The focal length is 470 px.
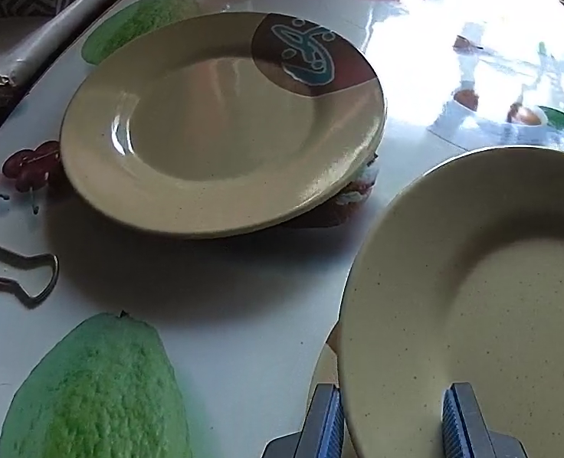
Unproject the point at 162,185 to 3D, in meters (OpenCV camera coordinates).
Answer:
(-0.049, -0.018, 0.188)

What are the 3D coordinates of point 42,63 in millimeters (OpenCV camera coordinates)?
(-175, -118, 289)

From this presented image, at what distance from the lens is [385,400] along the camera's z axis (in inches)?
4.39

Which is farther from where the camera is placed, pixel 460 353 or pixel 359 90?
pixel 359 90

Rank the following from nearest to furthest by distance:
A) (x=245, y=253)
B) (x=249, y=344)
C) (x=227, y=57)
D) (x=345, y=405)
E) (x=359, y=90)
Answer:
(x=345, y=405) → (x=249, y=344) → (x=245, y=253) → (x=359, y=90) → (x=227, y=57)

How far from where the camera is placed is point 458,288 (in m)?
0.133

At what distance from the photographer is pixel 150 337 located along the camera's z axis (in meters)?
0.161

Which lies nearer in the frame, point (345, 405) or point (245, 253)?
point (345, 405)

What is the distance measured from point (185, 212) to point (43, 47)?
21.6 centimetres

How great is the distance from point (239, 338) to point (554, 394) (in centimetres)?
10.6

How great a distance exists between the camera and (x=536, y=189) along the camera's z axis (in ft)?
0.462

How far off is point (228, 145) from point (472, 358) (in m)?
0.134

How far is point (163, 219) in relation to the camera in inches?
6.72

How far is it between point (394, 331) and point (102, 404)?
10.2 centimetres

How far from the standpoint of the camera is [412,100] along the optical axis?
0.237 meters

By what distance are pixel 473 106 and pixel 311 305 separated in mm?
149

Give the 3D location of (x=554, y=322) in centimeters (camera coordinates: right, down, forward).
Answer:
(8.5, 2.9, 12.8)

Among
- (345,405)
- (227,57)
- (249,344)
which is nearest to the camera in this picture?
(345,405)

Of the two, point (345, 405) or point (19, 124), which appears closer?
point (345, 405)

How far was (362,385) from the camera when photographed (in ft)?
0.368

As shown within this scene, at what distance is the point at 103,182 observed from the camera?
0.599 feet

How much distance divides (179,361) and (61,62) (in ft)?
0.682

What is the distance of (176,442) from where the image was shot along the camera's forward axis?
0.457ft
